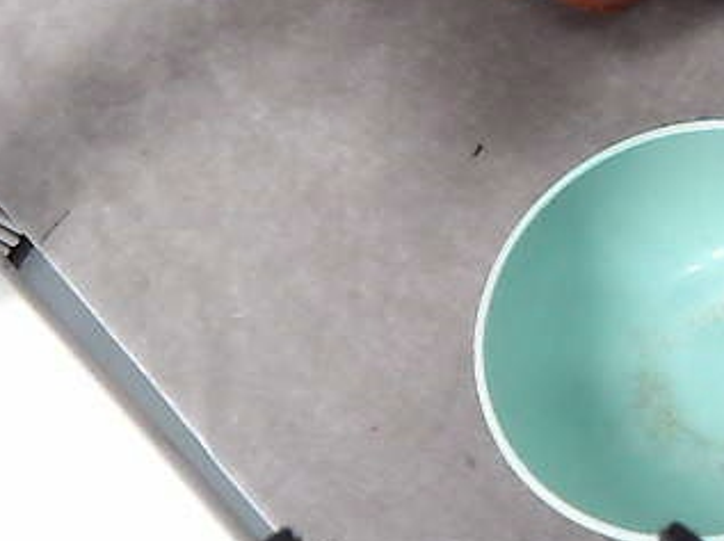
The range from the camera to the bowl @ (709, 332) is 31.1 centimeters.
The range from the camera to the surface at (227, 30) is 48.7 centimeters.
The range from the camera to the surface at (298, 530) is 35.7 centimeters.
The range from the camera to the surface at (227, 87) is 47.1 centimeters.
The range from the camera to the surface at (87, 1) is 55.0 centimeters.
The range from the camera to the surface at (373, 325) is 37.7 centimeters.
